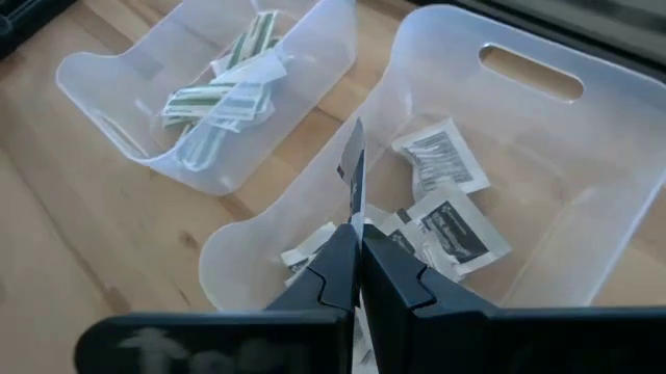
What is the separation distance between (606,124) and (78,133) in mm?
416

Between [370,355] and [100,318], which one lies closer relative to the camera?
[370,355]

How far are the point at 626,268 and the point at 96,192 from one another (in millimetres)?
385

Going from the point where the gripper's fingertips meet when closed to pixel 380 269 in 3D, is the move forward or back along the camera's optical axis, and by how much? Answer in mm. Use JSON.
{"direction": "back", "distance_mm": 31}

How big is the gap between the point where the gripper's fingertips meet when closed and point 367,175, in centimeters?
13.7

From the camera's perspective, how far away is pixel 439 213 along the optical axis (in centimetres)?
19.9

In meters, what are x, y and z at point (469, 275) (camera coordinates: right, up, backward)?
(0.084, -0.056, -0.204)

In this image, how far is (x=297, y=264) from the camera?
21.8 cm

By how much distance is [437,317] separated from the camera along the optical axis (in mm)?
55

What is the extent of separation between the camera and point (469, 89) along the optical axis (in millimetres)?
229

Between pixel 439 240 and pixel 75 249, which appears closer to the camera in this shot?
pixel 439 240

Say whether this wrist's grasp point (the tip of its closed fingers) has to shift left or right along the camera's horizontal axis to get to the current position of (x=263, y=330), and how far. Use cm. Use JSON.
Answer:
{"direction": "left", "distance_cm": 1.7}

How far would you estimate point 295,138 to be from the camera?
0.272m

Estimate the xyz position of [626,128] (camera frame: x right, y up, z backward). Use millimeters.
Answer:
(148, 28, -168)

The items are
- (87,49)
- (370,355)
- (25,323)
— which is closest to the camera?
(370,355)

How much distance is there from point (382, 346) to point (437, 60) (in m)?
0.181

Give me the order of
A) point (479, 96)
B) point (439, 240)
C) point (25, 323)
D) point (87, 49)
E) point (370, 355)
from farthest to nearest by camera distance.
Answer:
point (87, 49) → point (25, 323) → point (479, 96) → point (439, 240) → point (370, 355)

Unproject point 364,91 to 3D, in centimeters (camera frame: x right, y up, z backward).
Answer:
(2.7, 7.5, -27.6)

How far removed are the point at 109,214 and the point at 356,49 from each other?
0.247 meters

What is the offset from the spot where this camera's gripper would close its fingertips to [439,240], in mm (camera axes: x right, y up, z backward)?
(51, -14, -83)

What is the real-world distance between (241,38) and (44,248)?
0.807 feet

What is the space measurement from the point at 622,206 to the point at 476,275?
0.095 m

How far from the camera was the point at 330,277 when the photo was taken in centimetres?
7.0

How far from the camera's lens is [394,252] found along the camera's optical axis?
8.3 centimetres

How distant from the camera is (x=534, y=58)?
17.6cm

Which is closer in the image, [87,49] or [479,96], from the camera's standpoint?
[479,96]

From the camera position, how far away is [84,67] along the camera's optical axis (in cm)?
24.4
